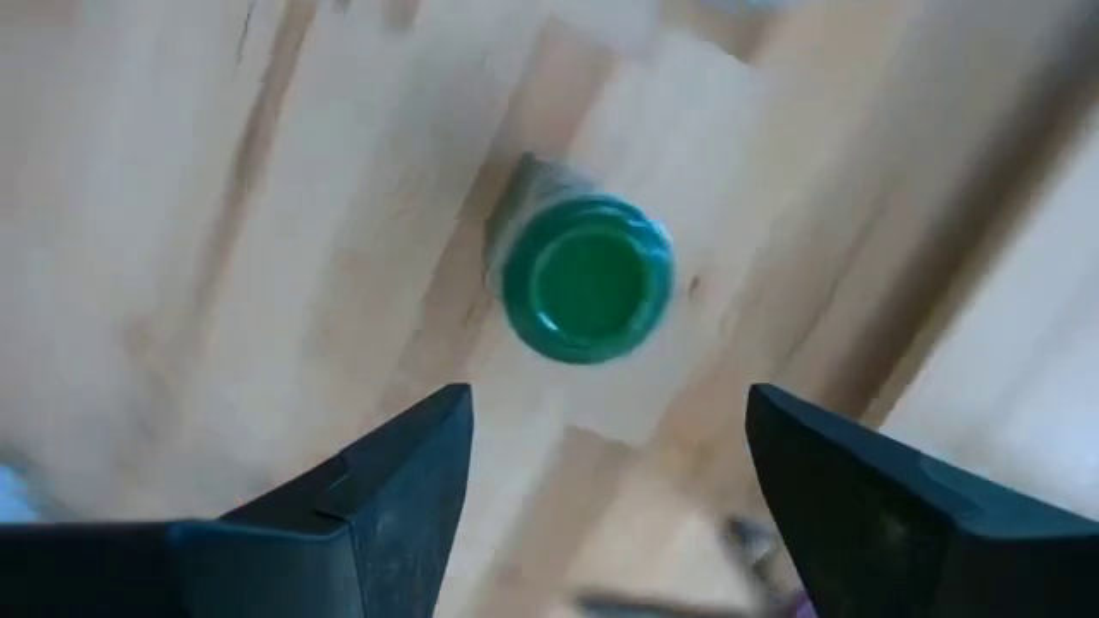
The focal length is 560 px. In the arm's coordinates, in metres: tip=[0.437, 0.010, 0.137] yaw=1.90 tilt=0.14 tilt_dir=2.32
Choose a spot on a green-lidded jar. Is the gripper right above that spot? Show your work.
Green-lidded jar: at (577, 251)
Spot straight below the gripper: (582, 341)
Gap right in the image ~ -0.001 m
Gap up in the image ~ 0.024 m
Image right, in the arm's axes = (cos(yaw), sin(yaw)) = (cos(1.90), sin(1.90)) = (-0.323, 0.946)
Image up, in the arm's axes = (-sin(yaw), cos(yaw)) = (-0.946, -0.323)
Move = gap right * image right + gap up * image up = -0.001 * (-0.323, 0.946) + 0.024 * (-0.946, -0.323) = (-0.022, -0.009) m
Goal = tip + move = (0.437, 0.010) + (-0.022, -0.009) = (0.415, 0.001) m
Distance to move = sqrt((-0.022)**2 + (-0.009)**2) = 0.024 m
Lined up (within 0.02 m)? 0.024 >= 0.02, so no
